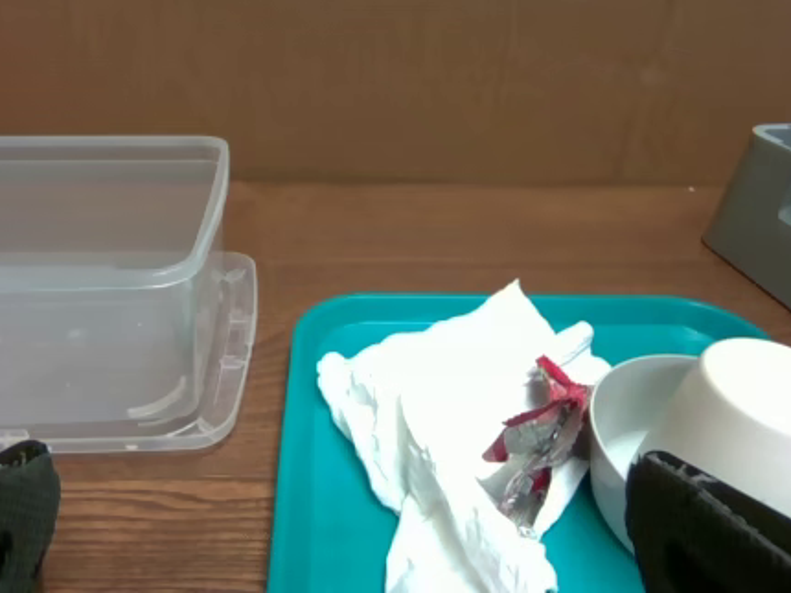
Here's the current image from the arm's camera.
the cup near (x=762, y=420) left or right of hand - right
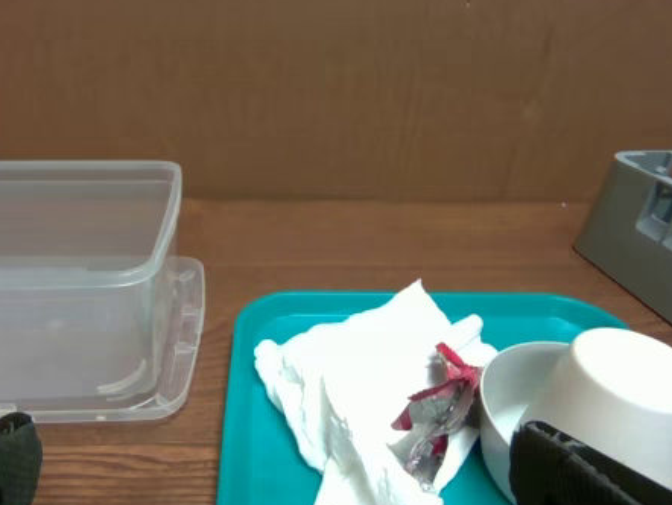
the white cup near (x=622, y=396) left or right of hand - right
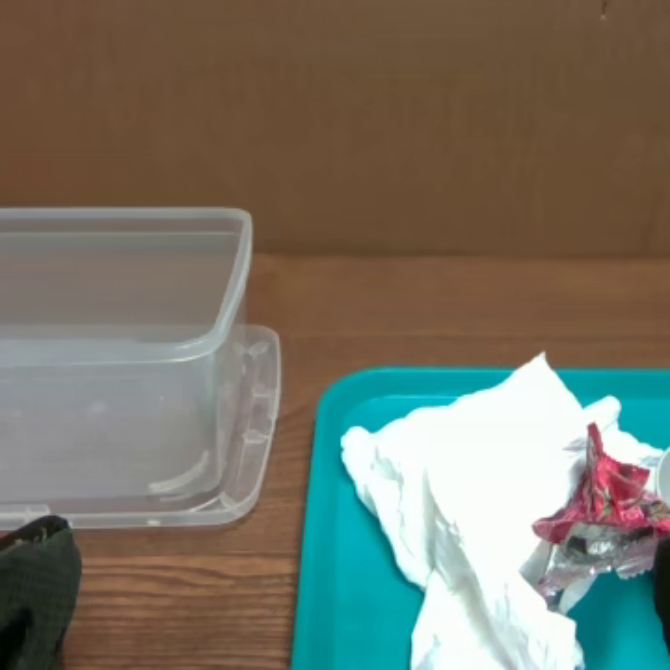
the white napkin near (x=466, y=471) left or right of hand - right
